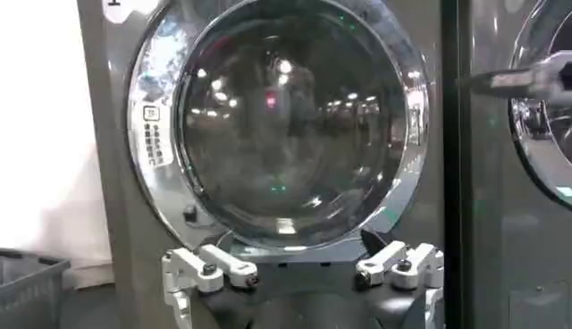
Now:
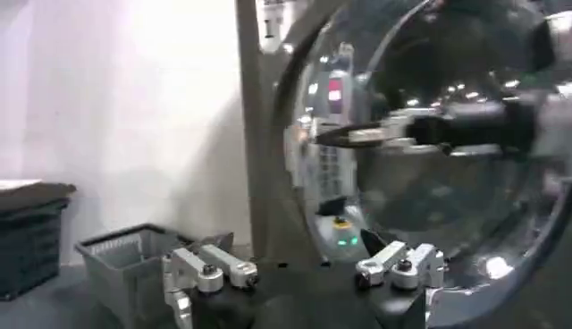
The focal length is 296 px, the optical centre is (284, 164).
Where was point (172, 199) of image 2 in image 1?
[38, 216]
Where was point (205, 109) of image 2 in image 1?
[79, 107]
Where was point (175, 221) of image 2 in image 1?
[44, 241]
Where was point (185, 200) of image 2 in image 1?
[57, 215]
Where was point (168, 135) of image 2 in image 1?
[30, 138]
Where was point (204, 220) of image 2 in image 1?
[84, 236]
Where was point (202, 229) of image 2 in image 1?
[82, 247]
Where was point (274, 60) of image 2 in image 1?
[123, 33]
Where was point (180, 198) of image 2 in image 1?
[51, 212]
